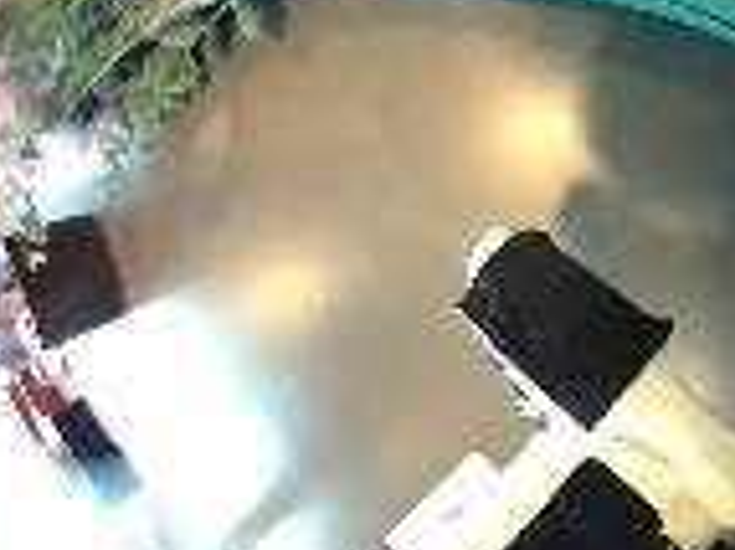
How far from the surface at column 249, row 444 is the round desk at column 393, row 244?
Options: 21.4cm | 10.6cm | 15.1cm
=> 21.4cm
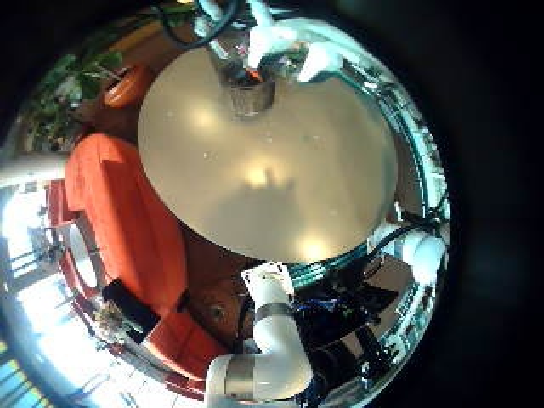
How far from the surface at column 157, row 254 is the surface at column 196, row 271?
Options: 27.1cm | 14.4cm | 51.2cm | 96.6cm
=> 51.2cm
